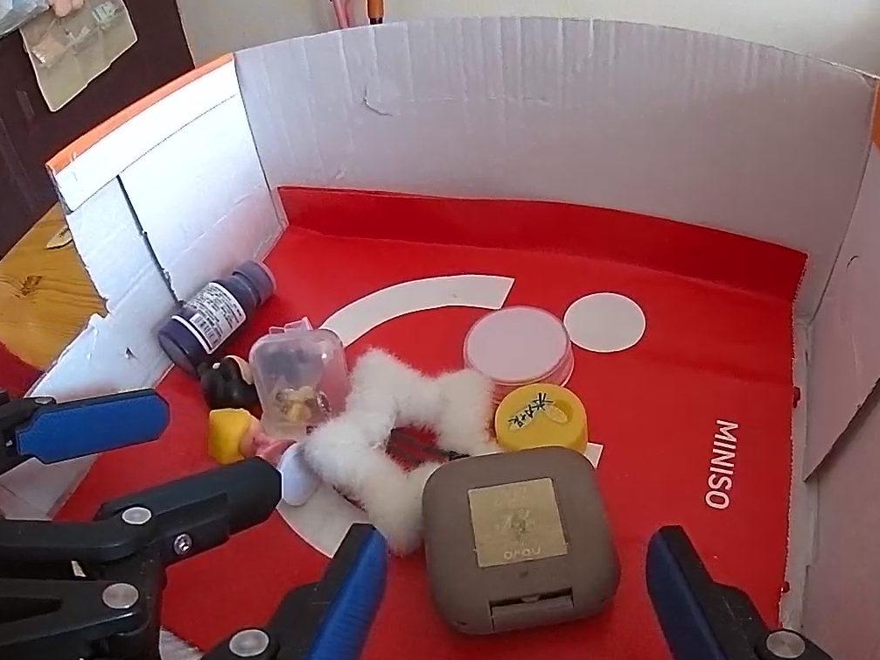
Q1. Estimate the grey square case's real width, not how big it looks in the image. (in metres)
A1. 0.048 m

